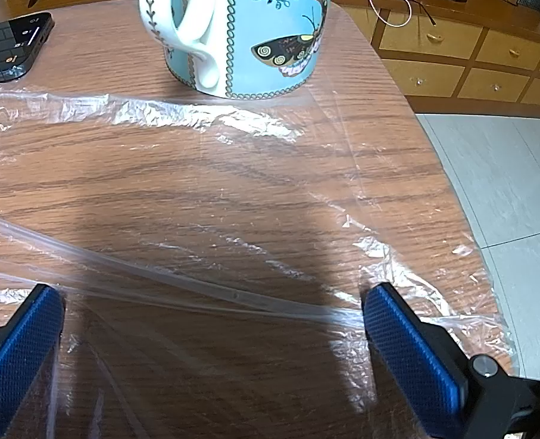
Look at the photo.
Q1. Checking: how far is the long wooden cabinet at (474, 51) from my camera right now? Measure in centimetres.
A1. about 116.0 centimetres

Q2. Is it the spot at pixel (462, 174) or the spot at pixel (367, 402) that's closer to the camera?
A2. the spot at pixel (367, 402)

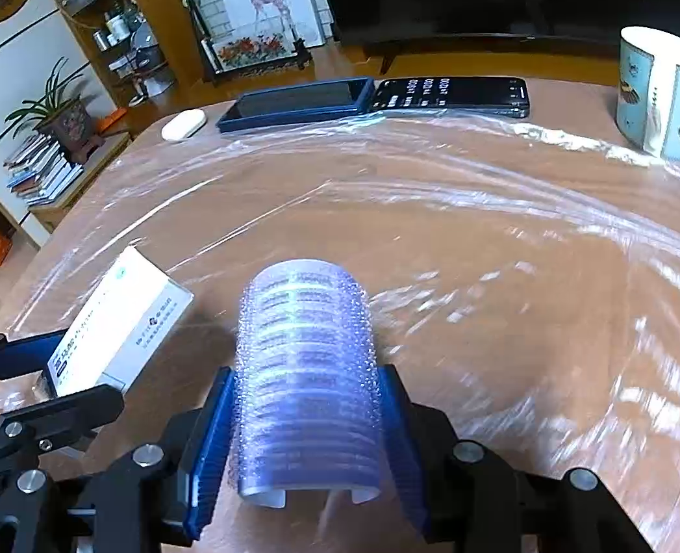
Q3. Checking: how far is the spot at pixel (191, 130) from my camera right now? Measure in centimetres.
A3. about 43.1 centimetres

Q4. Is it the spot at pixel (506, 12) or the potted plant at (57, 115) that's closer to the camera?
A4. the spot at pixel (506, 12)

